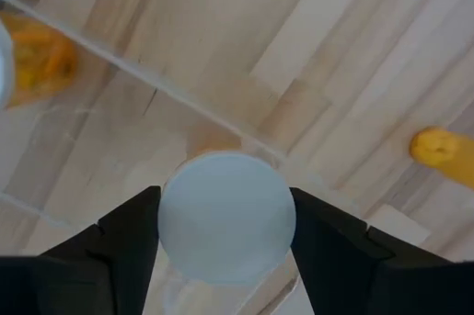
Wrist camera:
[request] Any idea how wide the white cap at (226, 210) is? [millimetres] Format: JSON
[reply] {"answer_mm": 42}
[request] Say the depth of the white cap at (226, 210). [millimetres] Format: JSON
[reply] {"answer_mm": 90}
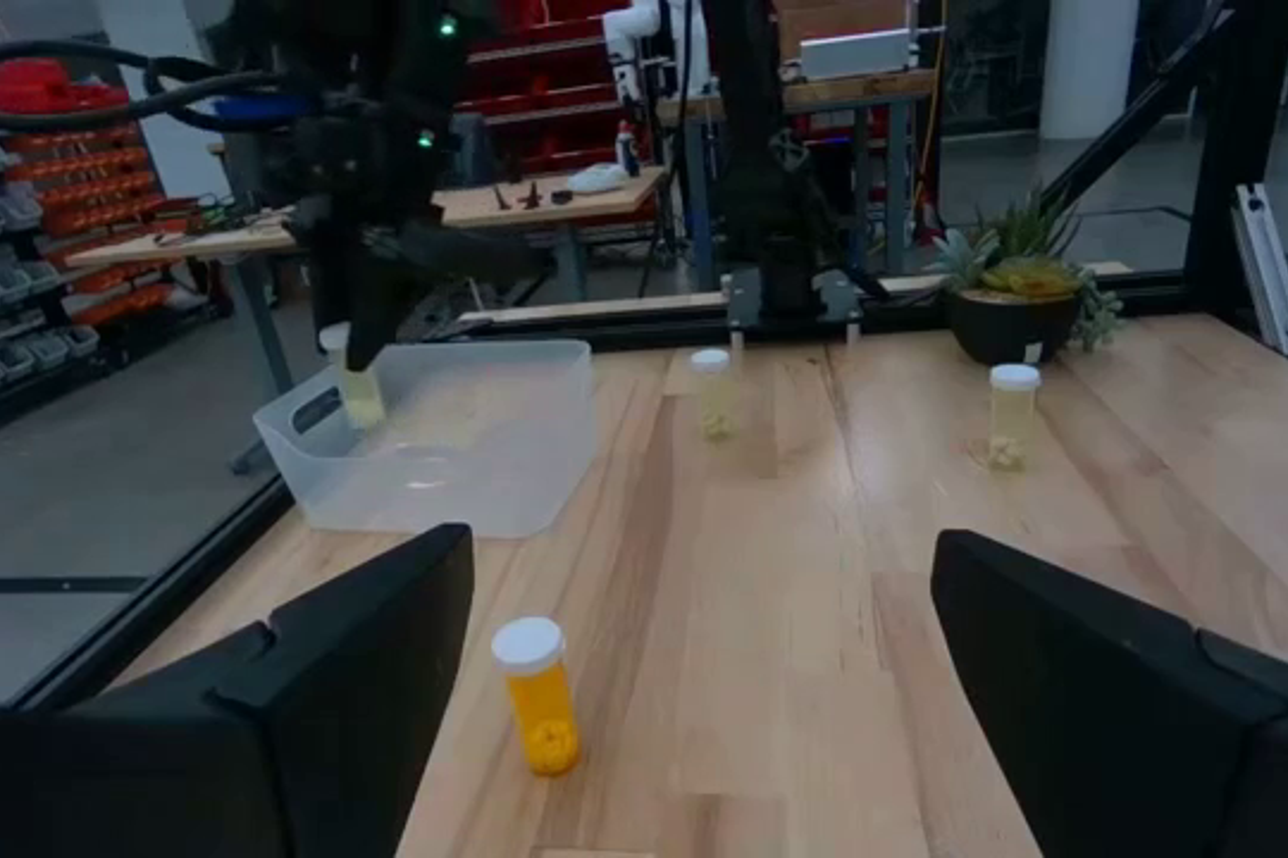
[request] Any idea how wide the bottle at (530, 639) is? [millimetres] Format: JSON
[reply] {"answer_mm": 21}
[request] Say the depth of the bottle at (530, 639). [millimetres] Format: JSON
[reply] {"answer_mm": 287}
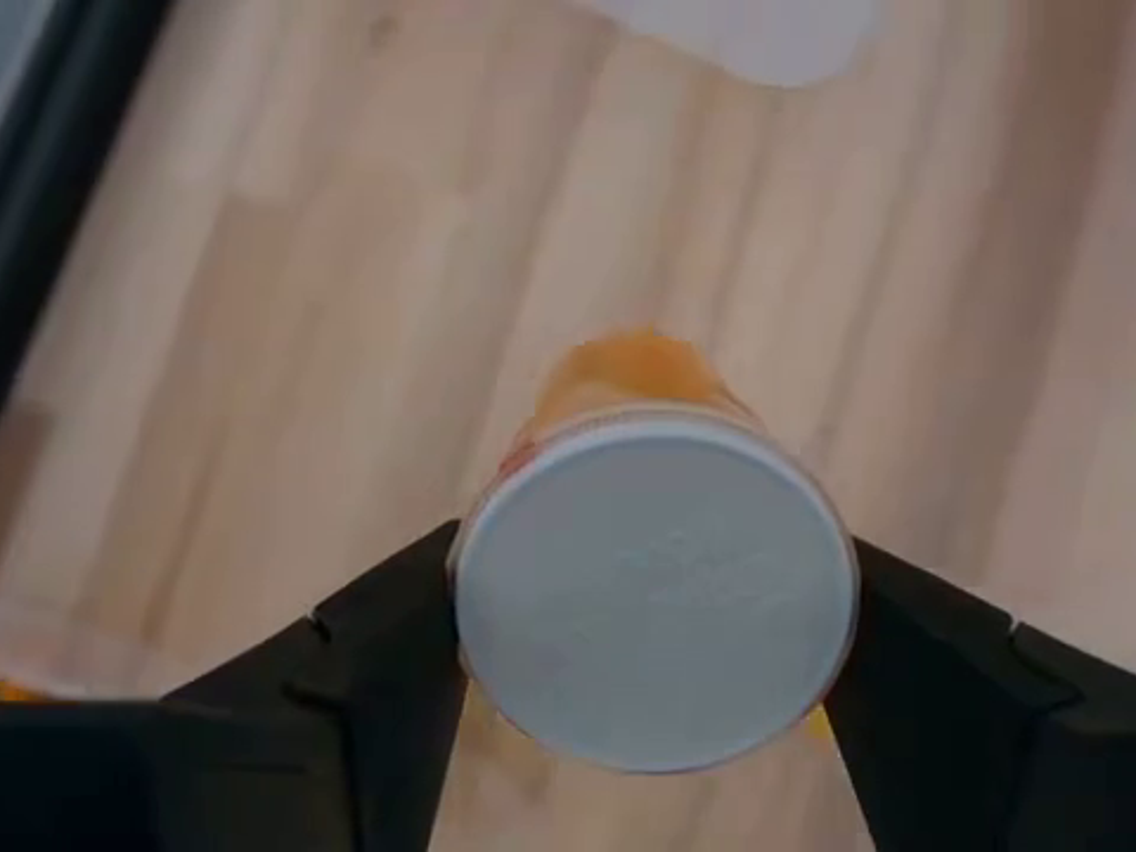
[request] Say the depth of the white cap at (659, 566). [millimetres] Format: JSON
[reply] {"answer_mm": 76}
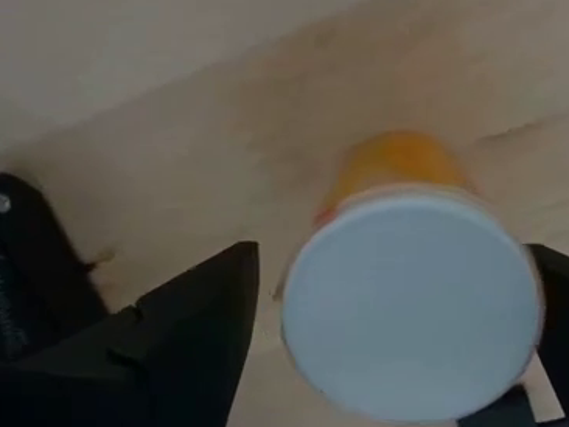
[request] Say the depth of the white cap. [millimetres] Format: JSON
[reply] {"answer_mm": 78}
